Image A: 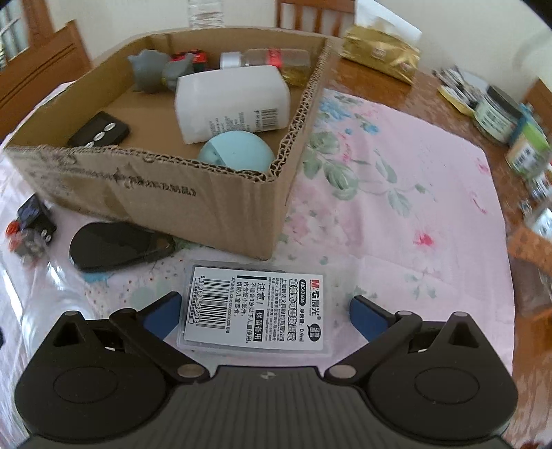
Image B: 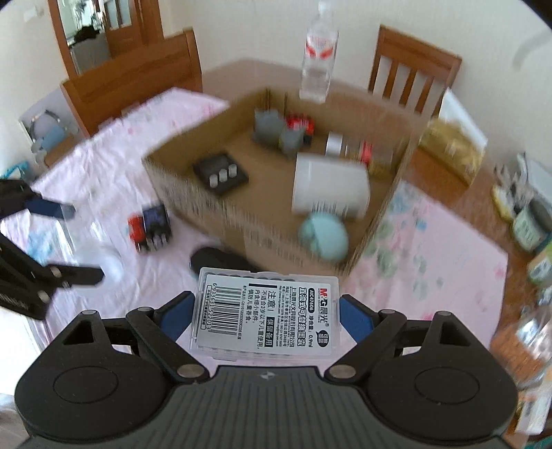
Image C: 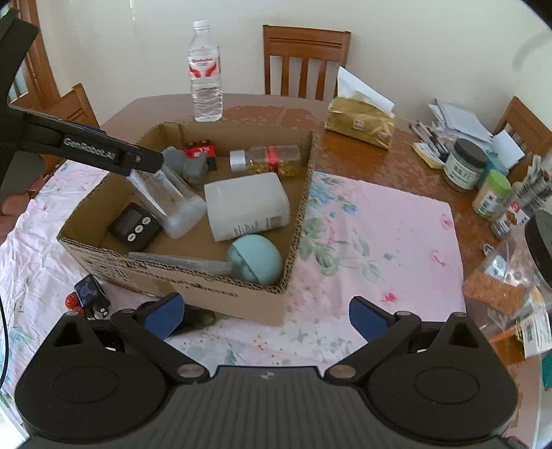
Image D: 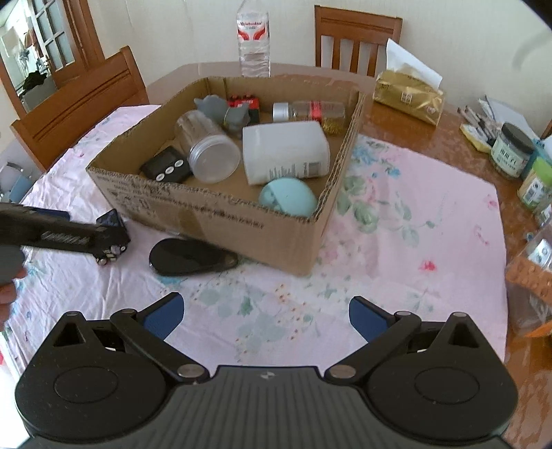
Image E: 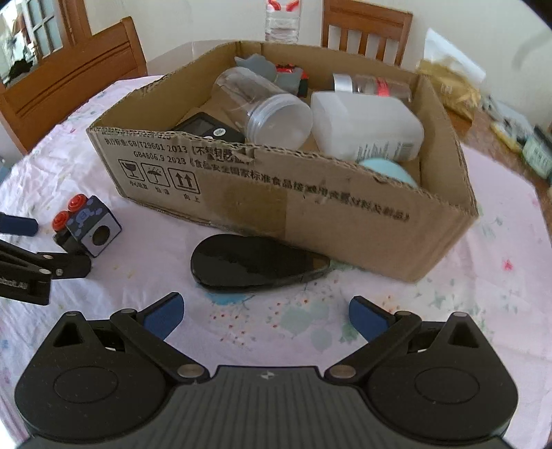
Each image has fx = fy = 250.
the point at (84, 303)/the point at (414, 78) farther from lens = The point at (414, 78).
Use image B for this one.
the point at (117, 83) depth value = 47.8 cm.
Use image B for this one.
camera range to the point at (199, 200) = 23.8 cm.
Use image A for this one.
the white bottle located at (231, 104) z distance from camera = 16.2 cm.
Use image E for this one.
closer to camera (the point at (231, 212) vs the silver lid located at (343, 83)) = The point at (231, 212).
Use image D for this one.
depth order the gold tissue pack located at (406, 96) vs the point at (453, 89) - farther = The point at (453, 89).
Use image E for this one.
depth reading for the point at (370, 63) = 23.9 cm.
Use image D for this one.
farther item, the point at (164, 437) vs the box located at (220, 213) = The box located at (220, 213).
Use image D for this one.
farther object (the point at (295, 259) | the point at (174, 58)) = The point at (174, 58).
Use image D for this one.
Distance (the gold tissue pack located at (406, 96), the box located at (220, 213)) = 39.9 cm.
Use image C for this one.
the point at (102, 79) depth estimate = 119.6 cm.
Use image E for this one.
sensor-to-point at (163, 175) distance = 15.2 cm.
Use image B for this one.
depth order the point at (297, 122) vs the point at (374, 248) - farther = The point at (297, 122).
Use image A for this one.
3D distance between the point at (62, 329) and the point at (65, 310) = 10.7 cm.
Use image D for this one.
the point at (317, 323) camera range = 19.5 cm.
